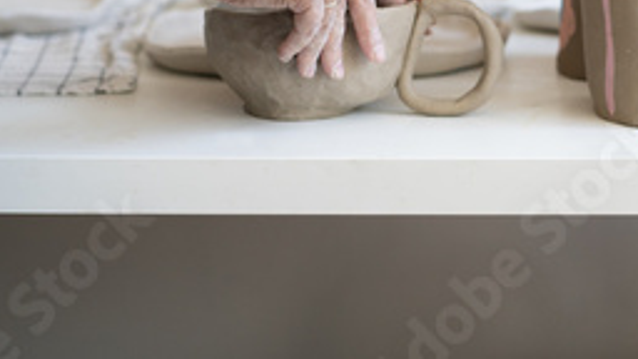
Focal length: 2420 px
When the clay mug seen at x=362, y=76 and the spot at x=581, y=235 are compared by camera distance, the farther is the spot at x=581, y=235.
Measured point to point, the clay mug seen at x=362, y=76 and the striped towel seen at x=38, y=56 are 34 cm apart.
In this image, the depth of the striped towel seen at x=38, y=56 is roughly 184 cm.
The z-distance from the camera to the spot at x=432, y=175 is 156 cm.
The segment joining the spot at x=581, y=235 and the spot at x=432, y=175 has a length of 62 cm.
In camera coordinates, the spot at x=345, y=71 has a depth of 162 cm.
By my estimate, the spot at x=422, y=183 is 156 cm from the camera.
